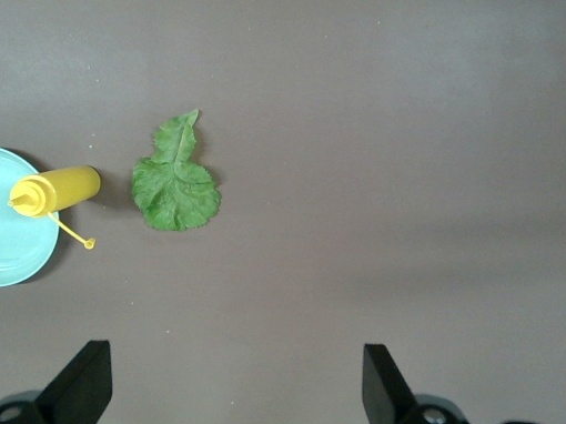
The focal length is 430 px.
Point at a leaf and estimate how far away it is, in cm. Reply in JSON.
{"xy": [173, 190], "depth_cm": 59.7}
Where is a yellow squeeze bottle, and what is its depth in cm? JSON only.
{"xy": [40, 194], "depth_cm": 45.2}
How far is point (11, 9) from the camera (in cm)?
56.2
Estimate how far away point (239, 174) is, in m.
0.605
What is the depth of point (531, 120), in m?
0.601
